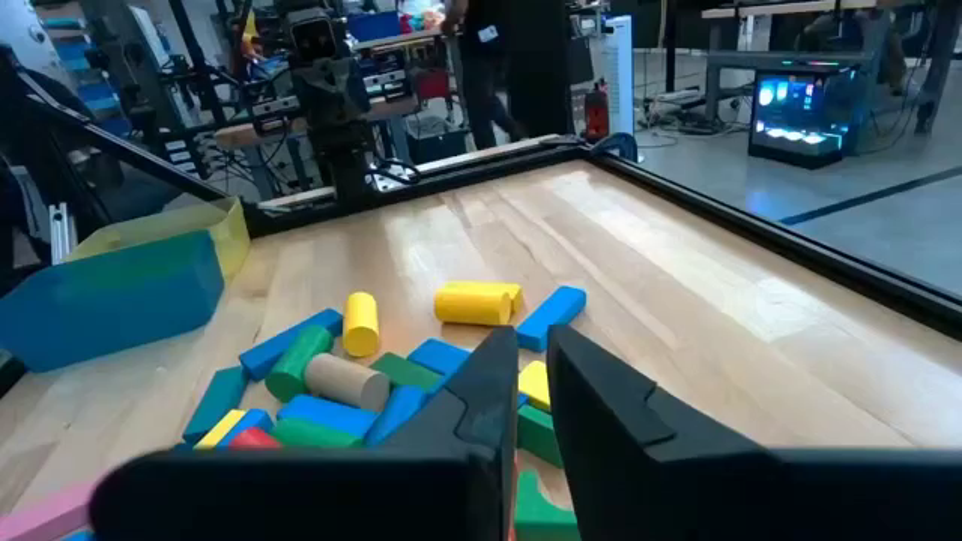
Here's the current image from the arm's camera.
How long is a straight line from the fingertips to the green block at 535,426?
about 0.185 m

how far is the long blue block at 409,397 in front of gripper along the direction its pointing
about 0.168 m

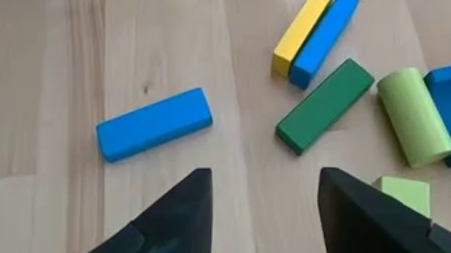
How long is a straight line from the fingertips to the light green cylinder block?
about 0.201 m

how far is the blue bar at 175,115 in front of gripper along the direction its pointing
about 0.172 m

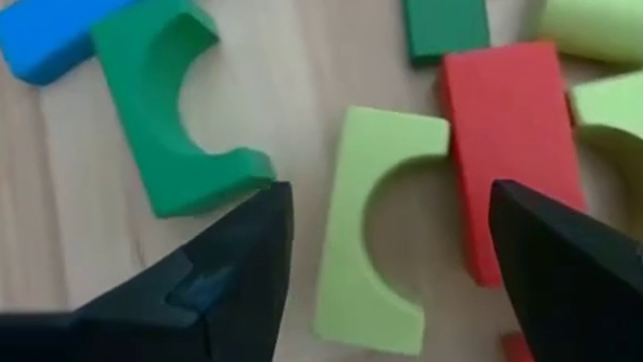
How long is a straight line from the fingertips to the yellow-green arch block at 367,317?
about 0.038 m

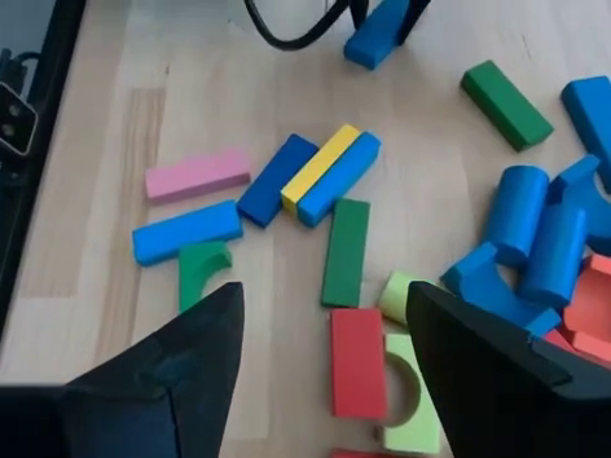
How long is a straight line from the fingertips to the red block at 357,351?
about 0.143 m

